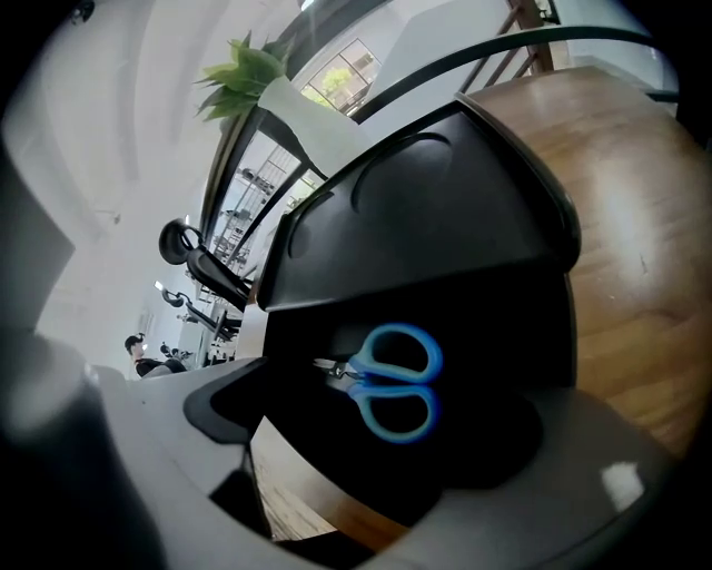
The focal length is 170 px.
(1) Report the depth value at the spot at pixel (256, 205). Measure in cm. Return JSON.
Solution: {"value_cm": 542.4}
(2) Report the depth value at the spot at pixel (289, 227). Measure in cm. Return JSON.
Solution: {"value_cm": 21.7}
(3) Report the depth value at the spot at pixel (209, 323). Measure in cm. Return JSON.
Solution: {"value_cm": 110.6}
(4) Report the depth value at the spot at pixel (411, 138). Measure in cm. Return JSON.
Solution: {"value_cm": 11.3}
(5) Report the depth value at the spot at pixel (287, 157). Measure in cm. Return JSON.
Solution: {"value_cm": 541.0}
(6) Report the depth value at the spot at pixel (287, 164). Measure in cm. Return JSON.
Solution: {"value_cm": 550.4}
